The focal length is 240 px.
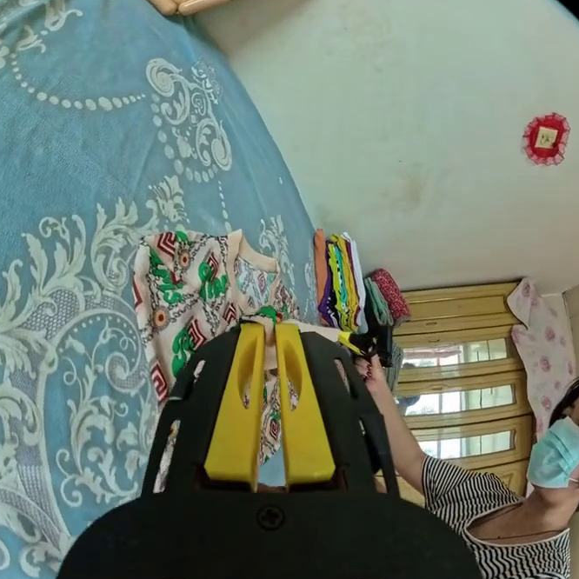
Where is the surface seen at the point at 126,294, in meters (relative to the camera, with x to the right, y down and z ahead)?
(-0.169, -0.001, 0.220)

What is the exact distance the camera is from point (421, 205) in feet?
3.765

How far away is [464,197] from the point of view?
1047mm

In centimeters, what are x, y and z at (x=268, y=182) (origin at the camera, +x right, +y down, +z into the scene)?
(-5.8, -31.9, 69.4)

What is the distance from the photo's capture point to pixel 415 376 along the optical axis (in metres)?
1.850

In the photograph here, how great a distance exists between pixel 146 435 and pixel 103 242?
207 mm

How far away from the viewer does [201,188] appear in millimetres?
385

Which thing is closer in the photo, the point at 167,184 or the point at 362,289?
the point at 167,184

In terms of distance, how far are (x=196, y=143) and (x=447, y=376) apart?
225.4 cm

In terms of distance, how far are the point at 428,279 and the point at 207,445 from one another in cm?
224.9

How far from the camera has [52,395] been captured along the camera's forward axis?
4.71 inches

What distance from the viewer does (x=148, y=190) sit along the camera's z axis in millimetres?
268

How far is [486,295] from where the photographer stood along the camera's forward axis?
1.841 metres

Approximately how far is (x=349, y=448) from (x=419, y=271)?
2045 mm

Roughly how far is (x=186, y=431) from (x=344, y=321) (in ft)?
4.003

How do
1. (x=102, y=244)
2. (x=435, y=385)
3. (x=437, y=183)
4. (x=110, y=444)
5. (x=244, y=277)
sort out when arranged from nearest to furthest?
(x=110, y=444)
(x=102, y=244)
(x=244, y=277)
(x=437, y=183)
(x=435, y=385)

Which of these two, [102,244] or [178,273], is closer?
[102,244]

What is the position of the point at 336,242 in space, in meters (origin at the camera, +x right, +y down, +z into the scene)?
(0.243, -0.246, 1.248)

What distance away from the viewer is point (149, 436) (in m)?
0.202

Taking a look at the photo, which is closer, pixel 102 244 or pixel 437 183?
pixel 102 244

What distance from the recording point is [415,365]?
1.882 m

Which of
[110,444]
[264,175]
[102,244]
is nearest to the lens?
[110,444]

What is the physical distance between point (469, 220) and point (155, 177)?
1548mm
